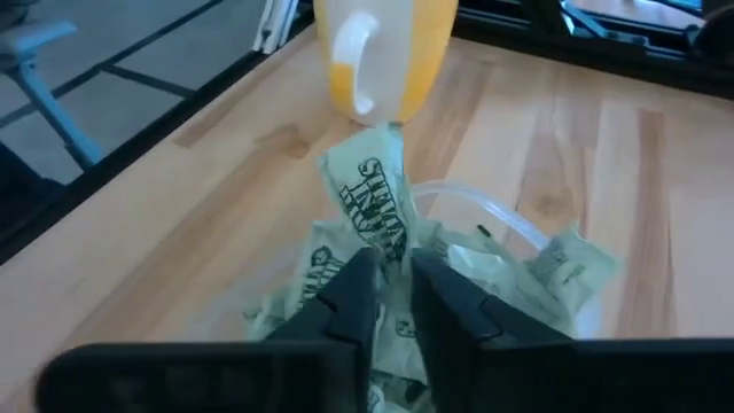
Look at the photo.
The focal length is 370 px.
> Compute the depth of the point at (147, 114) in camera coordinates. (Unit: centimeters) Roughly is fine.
The estimated depth of the point at (147, 114) from the camera is 156 cm.
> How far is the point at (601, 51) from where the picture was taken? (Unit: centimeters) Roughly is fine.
The range from the camera to the point at (601, 51) is 31 cm.
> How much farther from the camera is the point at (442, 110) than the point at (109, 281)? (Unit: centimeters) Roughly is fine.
The point at (442, 110) is farther from the camera than the point at (109, 281) by 10 cm.
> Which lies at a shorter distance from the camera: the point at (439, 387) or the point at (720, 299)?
In the depth comparison of the point at (439, 387) and the point at (720, 299), the closer one is the point at (439, 387).
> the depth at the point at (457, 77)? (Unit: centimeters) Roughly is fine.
The distance from the camera to the point at (457, 77) comes out to 32 cm.
